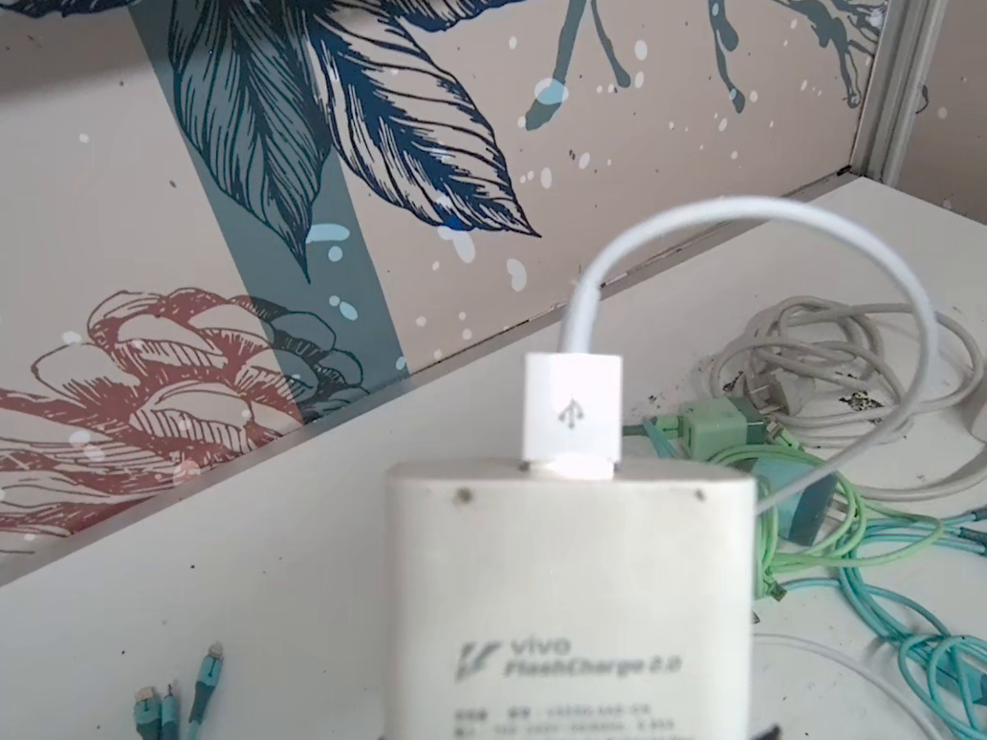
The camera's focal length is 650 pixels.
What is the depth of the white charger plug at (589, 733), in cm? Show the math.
Actual size ≈ 4.3 cm
Endpoints: (385, 731), (749, 736)
Apparent size = √((749 - 385)² + (736 - 731)²) = 364 px
Distance from the camera = focal length · actual size / apparent size = 650 · 4.3 / 364 = 7.7 cm
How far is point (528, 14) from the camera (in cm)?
44.8
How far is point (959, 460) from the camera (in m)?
0.406
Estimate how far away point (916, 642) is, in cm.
31.0
